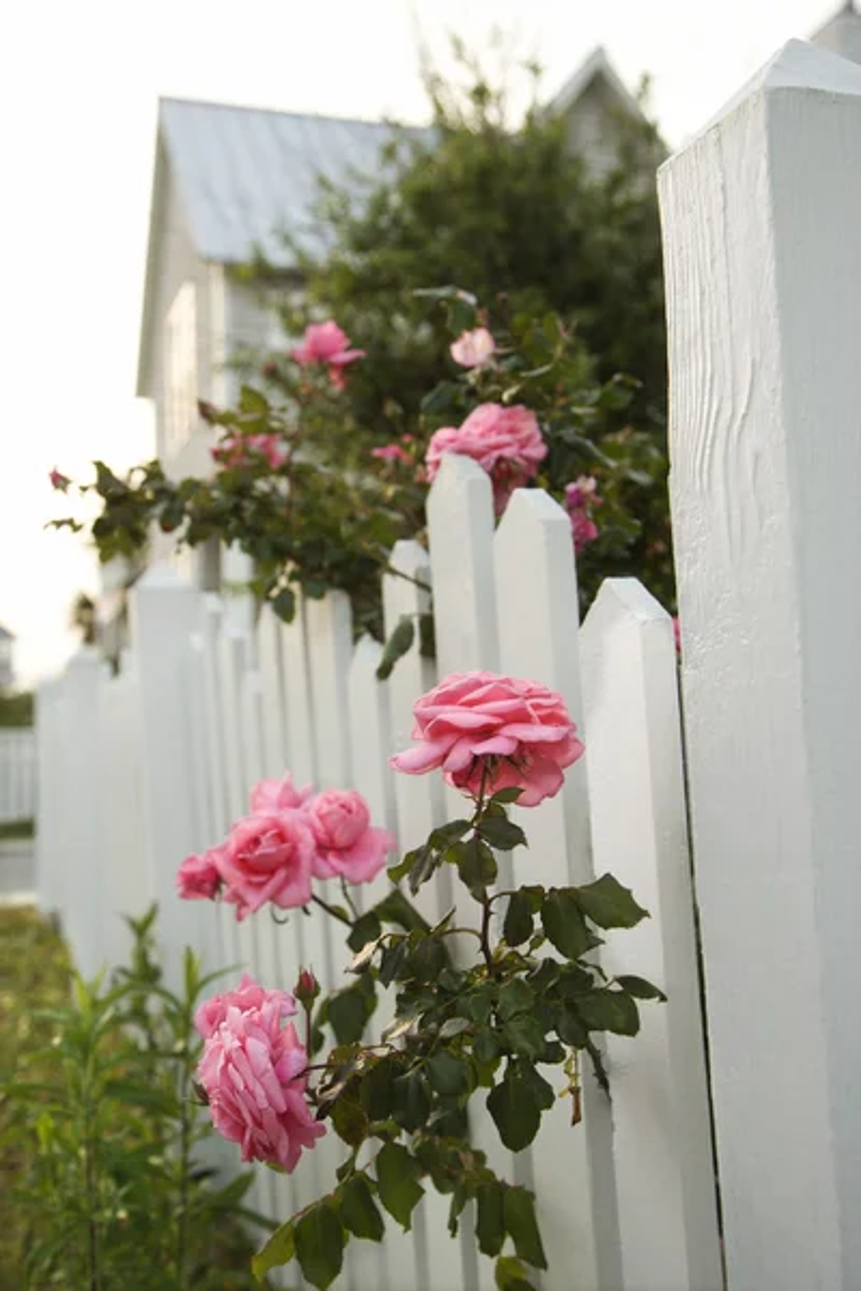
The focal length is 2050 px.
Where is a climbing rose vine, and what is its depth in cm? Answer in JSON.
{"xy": [435, 977], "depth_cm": 140.7}
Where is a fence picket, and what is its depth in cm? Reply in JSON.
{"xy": [653, 947], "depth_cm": 142.4}
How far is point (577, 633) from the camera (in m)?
1.49
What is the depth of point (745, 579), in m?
1.31
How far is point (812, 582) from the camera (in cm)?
128.1
